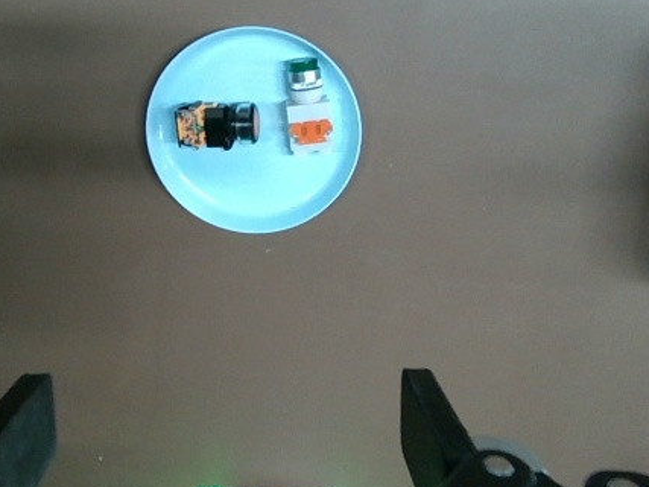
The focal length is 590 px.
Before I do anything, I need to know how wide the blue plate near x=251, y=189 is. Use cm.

18 cm

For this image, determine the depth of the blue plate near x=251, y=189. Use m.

0.53 m

